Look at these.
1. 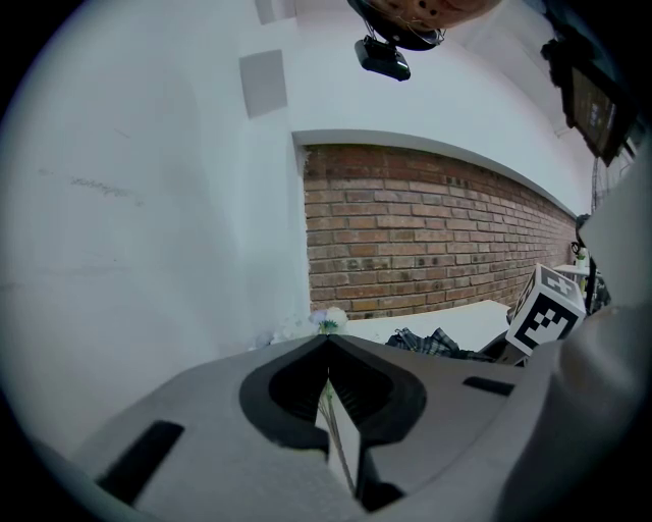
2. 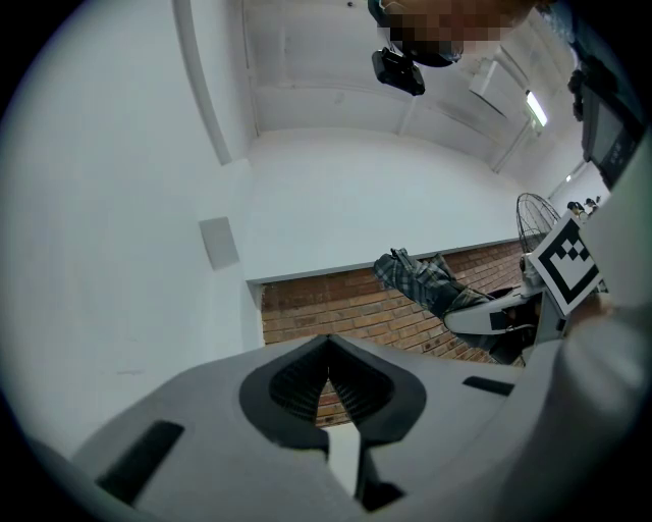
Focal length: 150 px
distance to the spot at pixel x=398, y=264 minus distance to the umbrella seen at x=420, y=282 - 1.5 inches
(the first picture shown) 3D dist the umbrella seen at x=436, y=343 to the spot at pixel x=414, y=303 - 20.5 inches
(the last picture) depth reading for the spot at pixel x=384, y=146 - 54.0 inches
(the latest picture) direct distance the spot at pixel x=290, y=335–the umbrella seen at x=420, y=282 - 28.7 inches
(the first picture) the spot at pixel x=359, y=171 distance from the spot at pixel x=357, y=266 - 16.9 inches
